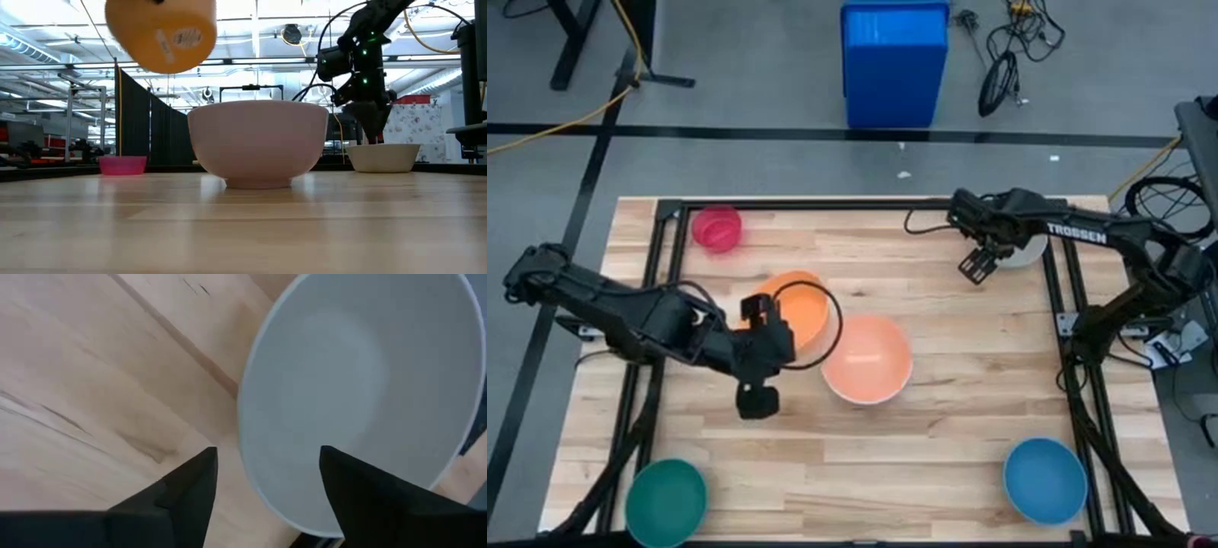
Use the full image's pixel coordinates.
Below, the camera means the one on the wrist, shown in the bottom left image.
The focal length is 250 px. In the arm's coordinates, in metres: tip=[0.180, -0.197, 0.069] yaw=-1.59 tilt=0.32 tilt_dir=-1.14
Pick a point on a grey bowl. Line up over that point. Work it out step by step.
Grey bowl: at (358, 388)
Where the gripper would land: (228, 414)
Gap right in the picture ≈ 0.117 m
Gap up in the picture ≈ 0.015 m
Picture right, in the arm's axes = (cos(yaw), sin(yaw)) = (cos(-1.59), sin(-1.59)) = (-0.019, -1.000)
Picture up, in the arm's axes = (-sin(yaw), cos(yaw)) = (1.000, -0.019)
Move = gap right × picture right + gap up × picture up = 0.117 × (-0.019, -1.000) + 0.015 × (1.000, -0.019) = (0.013, -0.117) m
New position = tip + move = (0.180, -0.197) + (0.013, -0.117) = (0.193, -0.314) m
Length of the move = √(0.013² + (-0.117)²) = 0.118 m
Lined up already (within 0.02 m)? 0.118 ≥ 0.02, so no
